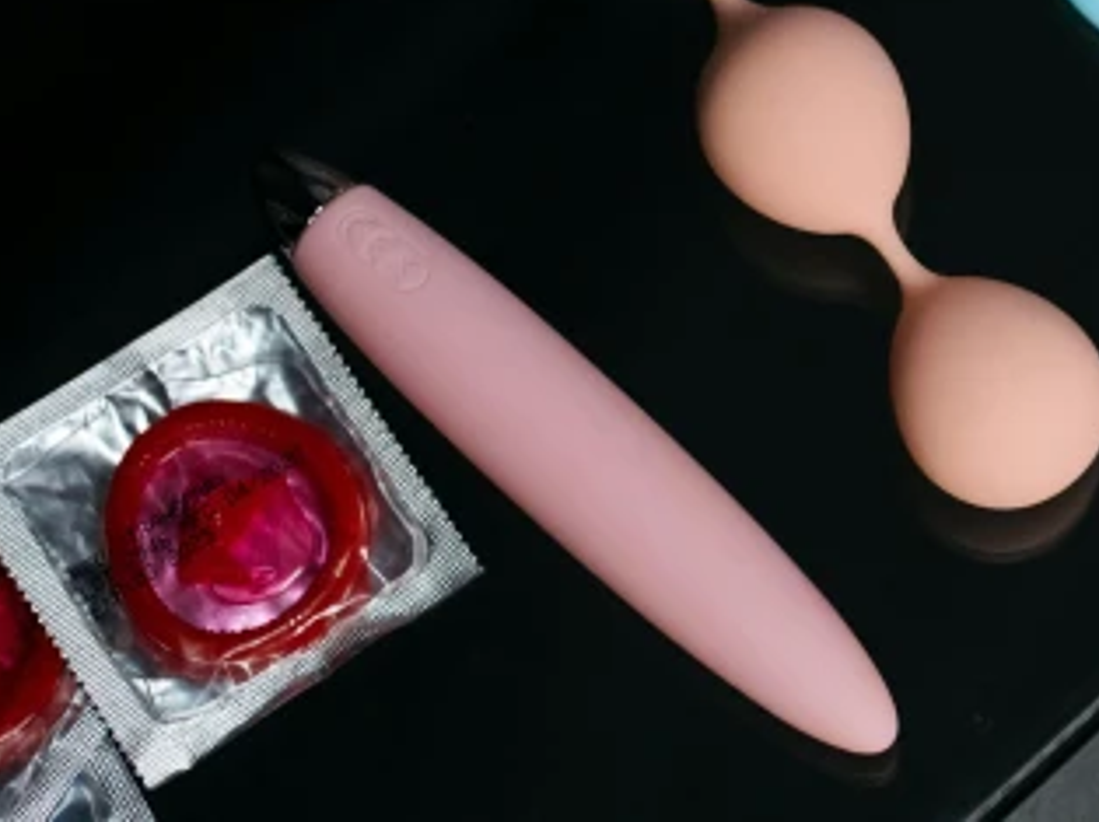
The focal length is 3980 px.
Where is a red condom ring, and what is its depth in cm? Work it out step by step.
Position in the image: (236, 533)
Edges: (141, 641), (323, 431)
Size in the image = sqrt((323 - 141)**2 + (641 - 431)**2) = 278 px
Actual size ~ 4.1 cm
Distance from the camera = focal length * actual size / size in the image = 3980 * 4.1 / 278 = 58.7 cm
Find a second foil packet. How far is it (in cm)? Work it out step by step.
Position in the image: (211, 519)
Edges: (29, 596), (400, 449)
Size in the image = sqrt((400 - 29)**2 + (596 - 449)**2) = 399 px
Actual size ~ 5.9 cm
Distance from the camera = focal length * actual size / size in the image = 3980 * 5.9 / 399 = 58.9 cm
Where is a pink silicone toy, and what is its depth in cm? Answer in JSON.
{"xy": [845, 180], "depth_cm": 60.8}
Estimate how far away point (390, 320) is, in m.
0.59
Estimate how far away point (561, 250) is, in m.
0.62
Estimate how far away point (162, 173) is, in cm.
61.8
